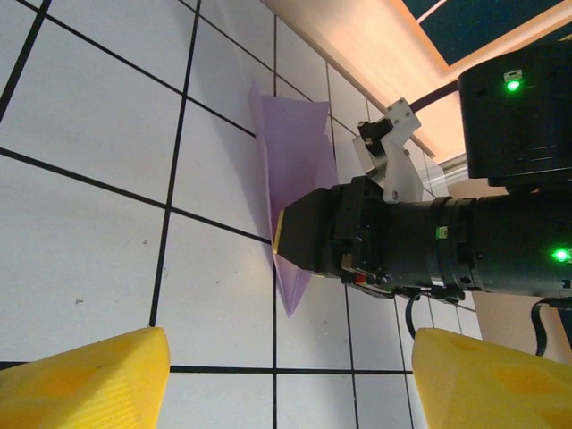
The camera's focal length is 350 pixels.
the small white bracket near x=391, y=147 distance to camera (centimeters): 25.1
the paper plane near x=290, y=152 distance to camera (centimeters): 35.9
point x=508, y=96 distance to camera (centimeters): 17.2
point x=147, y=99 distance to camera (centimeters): 25.3
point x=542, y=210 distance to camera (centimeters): 17.6
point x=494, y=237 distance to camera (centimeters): 18.4
